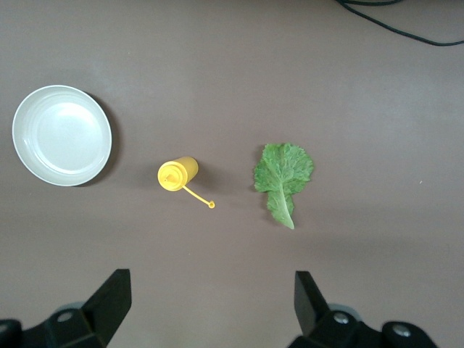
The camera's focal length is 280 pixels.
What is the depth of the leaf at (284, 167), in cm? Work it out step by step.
Real size ≈ 14.1 cm
Opposite edges: (270, 210), (292, 144)
Apparent size = sqrt((292 - 270)^2 + (210 - 144)^2) = 70 px
Depth = focal length * real size / apparent size = 280 * 14.1 / 70 = 56.4 cm
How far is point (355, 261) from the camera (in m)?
0.61
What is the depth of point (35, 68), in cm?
55.8
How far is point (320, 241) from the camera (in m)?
0.60
